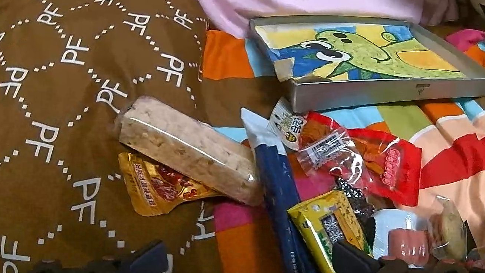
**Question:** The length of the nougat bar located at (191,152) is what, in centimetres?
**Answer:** 11.3 centimetres, roughly.

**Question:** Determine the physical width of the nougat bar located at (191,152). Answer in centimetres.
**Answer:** Just about 4.3 centimetres.

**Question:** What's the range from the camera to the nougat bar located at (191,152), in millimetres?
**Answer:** Estimated at 197 millimetres.

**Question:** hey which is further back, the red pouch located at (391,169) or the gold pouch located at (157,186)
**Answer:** The red pouch is more distant.

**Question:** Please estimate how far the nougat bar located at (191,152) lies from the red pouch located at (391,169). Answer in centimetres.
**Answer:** Around 18.4 centimetres.

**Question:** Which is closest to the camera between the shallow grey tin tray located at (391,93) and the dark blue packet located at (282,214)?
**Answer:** That would be the dark blue packet.

